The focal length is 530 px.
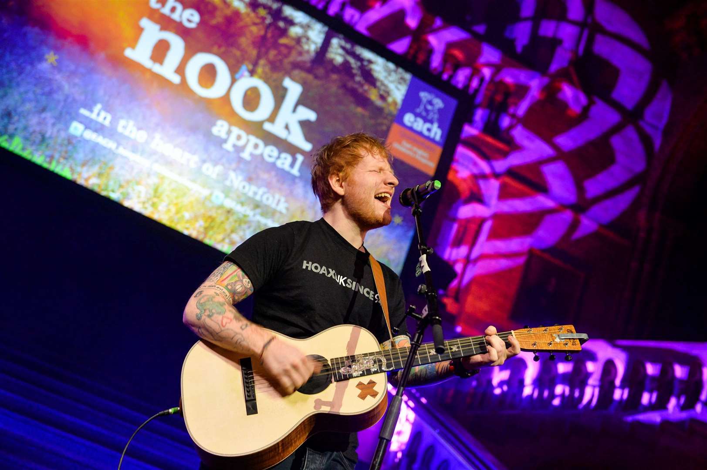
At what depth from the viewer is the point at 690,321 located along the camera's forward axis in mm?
10047

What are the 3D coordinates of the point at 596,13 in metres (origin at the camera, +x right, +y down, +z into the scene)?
(5.14, -4.69, 11.28)

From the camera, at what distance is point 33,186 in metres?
5.12

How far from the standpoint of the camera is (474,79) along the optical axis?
10273mm

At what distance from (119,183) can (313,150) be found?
1912 mm

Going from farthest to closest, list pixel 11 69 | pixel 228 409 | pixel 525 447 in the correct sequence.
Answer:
1. pixel 525 447
2. pixel 11 69
3. pixel 228 409

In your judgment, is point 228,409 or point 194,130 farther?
point 194,130

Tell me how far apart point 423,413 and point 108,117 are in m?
3.88

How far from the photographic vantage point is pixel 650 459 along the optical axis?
5.64 metres

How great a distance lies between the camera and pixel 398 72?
611 centimetres

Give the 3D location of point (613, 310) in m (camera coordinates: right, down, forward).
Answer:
(5.43, 1.58, 11.16)

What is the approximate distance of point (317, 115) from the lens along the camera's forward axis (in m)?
5.71

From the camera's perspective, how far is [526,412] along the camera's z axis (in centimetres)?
644

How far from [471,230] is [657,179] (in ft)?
14.3

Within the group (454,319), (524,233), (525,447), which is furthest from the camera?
(524,233)

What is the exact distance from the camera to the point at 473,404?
671 cm

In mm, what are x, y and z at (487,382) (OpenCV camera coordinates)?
(1696, 1871, 6762)

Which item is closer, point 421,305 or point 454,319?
point 421,305

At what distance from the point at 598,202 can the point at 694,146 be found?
2.13 m

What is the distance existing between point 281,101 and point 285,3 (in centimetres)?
112

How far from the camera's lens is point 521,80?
10.7m

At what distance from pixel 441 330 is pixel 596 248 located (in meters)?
10.8

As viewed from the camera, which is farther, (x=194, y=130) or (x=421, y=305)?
(x=421, y=305)
